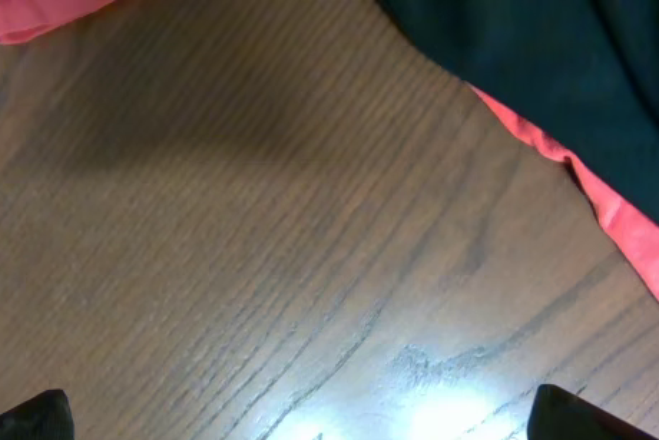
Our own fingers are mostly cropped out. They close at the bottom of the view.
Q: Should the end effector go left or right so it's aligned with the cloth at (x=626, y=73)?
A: right
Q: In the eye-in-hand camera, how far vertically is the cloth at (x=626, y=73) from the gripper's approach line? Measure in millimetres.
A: up 61
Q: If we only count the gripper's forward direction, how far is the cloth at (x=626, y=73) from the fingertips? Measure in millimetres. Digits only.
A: 123
